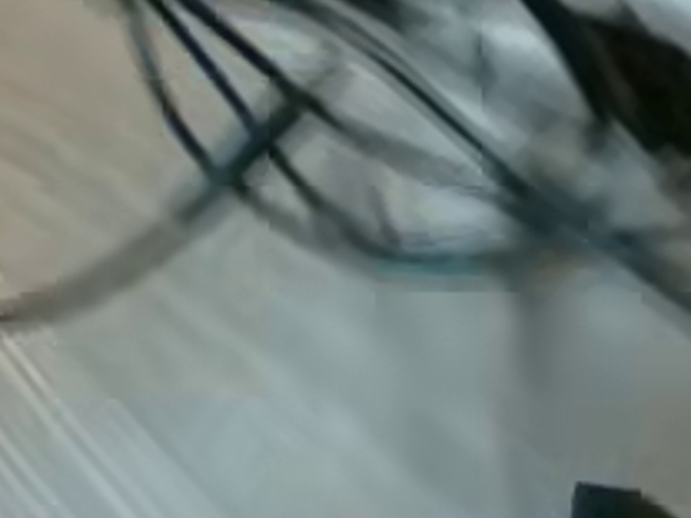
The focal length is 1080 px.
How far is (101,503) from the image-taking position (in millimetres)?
345

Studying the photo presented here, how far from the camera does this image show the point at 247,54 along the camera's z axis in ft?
1.02

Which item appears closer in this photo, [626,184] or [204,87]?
[626,184]

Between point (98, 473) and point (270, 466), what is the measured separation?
3.08 inches

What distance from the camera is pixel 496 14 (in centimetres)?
25.5

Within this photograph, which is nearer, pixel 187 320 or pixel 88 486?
pixel 187 320

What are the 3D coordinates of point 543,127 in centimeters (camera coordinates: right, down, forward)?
(4.4, -3.0, 24.6)

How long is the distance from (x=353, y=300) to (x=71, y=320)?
0.12m

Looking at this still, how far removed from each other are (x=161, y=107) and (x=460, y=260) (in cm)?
12.5

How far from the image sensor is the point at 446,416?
26.0 centimetres

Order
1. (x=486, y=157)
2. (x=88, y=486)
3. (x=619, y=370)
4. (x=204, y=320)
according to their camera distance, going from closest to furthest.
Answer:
1. (x=619, y=370)
2. (x=486, y=157)
3. (x=204, y=320)
4. (x=88, y=486)

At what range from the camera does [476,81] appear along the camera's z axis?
0.847 feet

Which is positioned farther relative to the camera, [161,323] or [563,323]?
[161,323]

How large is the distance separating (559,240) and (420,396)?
2.08 inches

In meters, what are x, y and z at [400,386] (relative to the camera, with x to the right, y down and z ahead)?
(0.013, 0.031, 0.270)

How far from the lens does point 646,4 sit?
9.08 inches

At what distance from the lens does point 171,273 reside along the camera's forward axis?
0.33 meters

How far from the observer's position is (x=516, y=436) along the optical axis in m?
0.25

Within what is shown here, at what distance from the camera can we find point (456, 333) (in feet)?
0.85

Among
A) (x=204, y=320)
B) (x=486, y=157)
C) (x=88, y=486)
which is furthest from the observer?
(x=88, y=486)

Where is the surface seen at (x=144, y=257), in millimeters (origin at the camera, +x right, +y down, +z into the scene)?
(-64, -1, 338)

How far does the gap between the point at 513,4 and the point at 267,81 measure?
0.08 metres

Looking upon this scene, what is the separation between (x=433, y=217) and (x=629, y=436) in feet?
0.22
